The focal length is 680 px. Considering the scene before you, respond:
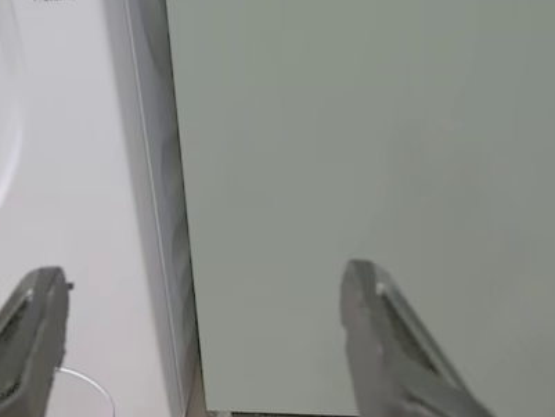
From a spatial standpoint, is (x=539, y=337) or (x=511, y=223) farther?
(x=539, y=337)

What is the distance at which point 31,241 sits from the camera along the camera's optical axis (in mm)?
540

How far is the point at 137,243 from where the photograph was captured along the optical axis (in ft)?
1.77

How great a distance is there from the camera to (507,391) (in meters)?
0.65

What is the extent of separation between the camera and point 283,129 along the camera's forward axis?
487mm

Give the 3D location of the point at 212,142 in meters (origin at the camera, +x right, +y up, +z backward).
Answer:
(-0.048, 0.048, -0.493)

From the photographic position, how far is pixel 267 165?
50.5 centimetres

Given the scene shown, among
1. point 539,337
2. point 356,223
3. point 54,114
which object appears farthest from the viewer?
point 539,337

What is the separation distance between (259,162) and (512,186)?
18.7cm

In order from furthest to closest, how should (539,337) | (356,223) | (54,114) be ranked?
(539,337) > (356,223) > (54,114)

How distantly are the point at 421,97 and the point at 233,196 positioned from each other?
0.15 m

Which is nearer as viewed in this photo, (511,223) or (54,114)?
(54,114)

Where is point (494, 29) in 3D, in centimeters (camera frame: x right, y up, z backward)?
(13.9, 11.5, -45.0)

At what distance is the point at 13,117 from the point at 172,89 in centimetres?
12.3

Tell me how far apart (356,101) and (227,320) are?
23.1 centimetres

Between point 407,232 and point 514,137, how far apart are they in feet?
0.34

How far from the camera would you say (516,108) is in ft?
1.59

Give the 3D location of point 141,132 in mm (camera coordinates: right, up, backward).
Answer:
(-102, 56, -494)

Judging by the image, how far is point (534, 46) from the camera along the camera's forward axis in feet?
1.50

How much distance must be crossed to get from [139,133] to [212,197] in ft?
0.25

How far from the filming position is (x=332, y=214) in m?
0.53

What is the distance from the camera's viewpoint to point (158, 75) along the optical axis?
48.8cm
